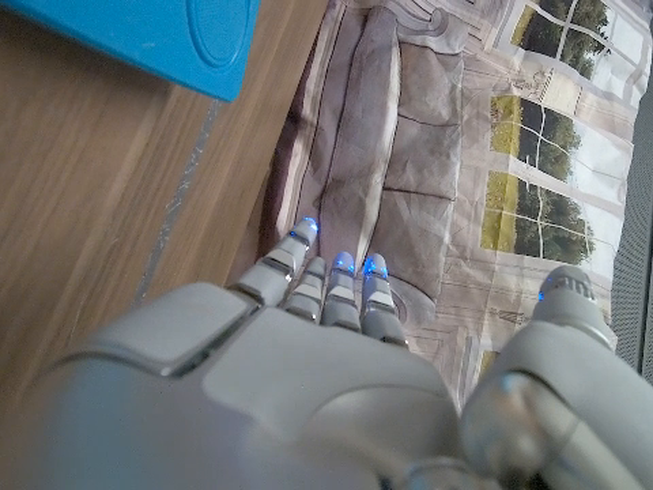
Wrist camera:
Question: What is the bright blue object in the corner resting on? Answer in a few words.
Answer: A wooden surface

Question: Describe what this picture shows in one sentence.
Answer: A grey robotic hand with blue lights at some of its fingertips reaches over a wrinkled printed sheet showing a sofa and windows, beside a wooden surface with a blue object on it.

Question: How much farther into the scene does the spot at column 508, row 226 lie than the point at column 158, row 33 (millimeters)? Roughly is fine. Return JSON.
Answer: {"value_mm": 397}

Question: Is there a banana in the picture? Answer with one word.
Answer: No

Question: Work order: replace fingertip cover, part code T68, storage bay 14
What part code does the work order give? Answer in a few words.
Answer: T68

